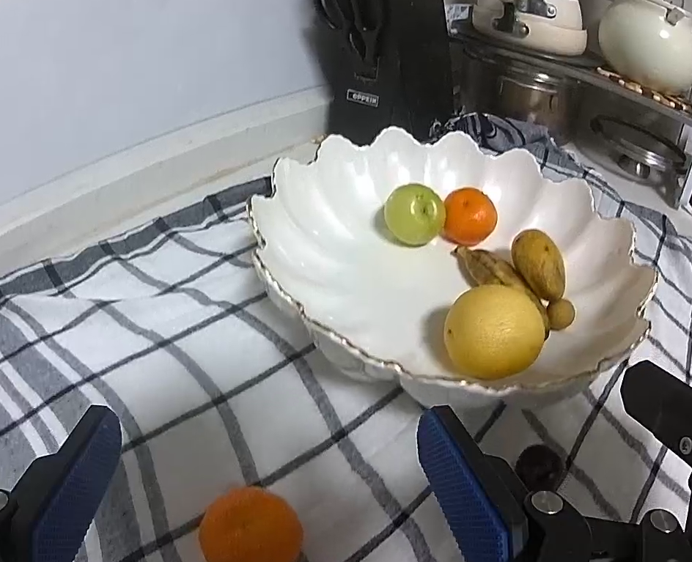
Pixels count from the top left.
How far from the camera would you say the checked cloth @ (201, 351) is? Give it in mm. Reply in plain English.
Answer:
Looking through the camera, the checked cloth @ (201, 351) is about 280mm away.
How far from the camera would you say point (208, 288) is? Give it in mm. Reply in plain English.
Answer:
Looking through the camera, point (208, 288) is about 324mm away.
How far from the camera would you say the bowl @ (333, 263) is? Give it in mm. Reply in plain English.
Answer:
Looking through the camera, the bowl @ (333, 263) is about 339mm away.
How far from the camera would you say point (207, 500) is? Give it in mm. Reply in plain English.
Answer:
Looking through the camera, point (207, 500) is about 203mm away.
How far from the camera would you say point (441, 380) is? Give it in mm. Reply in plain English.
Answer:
Looking through the camera, point (441, 380) is about 186mm away.
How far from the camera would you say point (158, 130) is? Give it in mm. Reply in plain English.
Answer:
Looking through the camera, point (158, 130) is about 398mm away.
